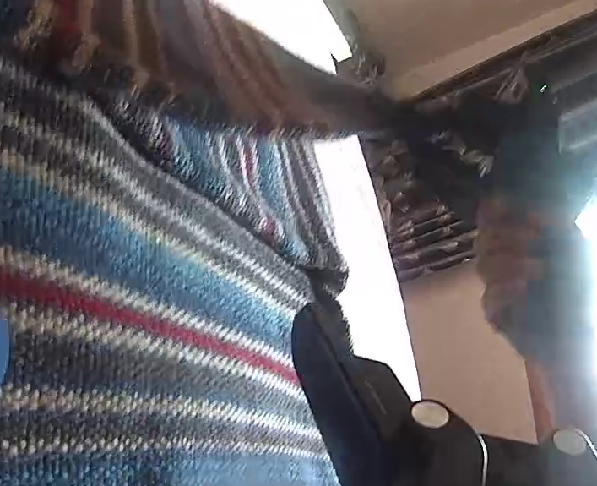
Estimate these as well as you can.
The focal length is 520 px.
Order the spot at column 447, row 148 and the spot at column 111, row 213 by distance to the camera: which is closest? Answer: The spot at column 111, row 213
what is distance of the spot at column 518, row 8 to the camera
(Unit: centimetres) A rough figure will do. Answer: About 262 centimetres
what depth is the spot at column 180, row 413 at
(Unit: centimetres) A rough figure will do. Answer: About 20 centimetres
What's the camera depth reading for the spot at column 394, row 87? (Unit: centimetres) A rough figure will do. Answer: About 304 centimetres
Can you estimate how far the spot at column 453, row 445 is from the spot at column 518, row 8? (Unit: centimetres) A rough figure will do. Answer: About 315 centimetres
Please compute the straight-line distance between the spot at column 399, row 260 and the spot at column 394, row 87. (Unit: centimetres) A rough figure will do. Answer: About 109 centimetres
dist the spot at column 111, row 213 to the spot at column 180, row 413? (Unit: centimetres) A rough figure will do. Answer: About 9 centimetres
